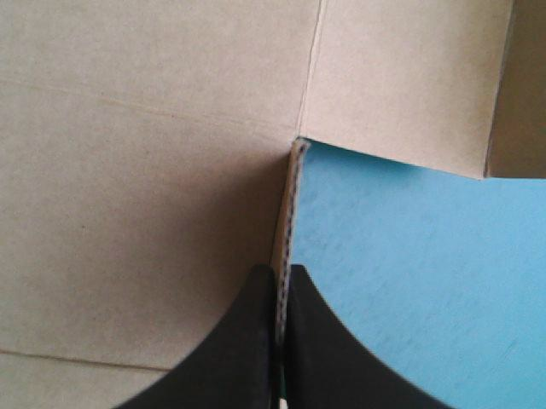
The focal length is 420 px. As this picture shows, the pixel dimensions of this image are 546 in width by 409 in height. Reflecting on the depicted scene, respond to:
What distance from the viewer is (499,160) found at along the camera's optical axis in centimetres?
20.8

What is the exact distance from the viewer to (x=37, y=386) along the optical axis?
0.180 meters

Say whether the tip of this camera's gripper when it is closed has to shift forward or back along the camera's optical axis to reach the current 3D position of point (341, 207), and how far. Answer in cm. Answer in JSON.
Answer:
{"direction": "forward", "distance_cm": 10.3}

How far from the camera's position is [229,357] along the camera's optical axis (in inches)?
2.92

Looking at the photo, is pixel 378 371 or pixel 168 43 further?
pixel 168 43

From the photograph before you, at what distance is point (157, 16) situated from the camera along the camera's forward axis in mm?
183

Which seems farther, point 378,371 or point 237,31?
point 237,31

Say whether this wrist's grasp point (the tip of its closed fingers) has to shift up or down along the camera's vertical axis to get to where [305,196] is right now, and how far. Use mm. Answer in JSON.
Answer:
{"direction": "up", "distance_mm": 26}

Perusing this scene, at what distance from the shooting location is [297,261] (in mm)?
219

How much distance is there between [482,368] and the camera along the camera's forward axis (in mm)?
257

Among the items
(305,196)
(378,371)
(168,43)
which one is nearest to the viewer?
(378,371)

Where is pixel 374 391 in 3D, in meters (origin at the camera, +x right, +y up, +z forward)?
(0.015, -0.031, 0.063)

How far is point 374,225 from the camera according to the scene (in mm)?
232

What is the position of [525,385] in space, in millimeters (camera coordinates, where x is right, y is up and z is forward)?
(160, -127, 268)

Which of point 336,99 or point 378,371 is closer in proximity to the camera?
point 378,371

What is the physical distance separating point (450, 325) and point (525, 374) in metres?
0.068

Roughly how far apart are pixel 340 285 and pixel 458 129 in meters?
0.100

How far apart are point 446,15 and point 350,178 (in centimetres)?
9.3

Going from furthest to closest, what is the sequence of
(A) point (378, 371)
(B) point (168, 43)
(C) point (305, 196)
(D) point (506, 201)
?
(D) point (506, 201) > (C) point (305, 196) > (B) point (168, 43) > (A) point (378, 371)

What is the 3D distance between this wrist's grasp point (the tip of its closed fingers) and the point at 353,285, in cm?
11.7

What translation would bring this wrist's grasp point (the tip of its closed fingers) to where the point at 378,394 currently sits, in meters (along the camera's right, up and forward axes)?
(0.014, 0.001, -0.060)

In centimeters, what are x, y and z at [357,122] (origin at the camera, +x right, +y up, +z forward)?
(4.2, 3.0, 20.5)

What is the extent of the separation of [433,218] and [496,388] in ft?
0.380

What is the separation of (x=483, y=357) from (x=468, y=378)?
1.6 cm

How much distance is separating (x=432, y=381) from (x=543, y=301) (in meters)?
0.092

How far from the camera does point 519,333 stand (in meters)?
0.265

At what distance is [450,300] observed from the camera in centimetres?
24.8
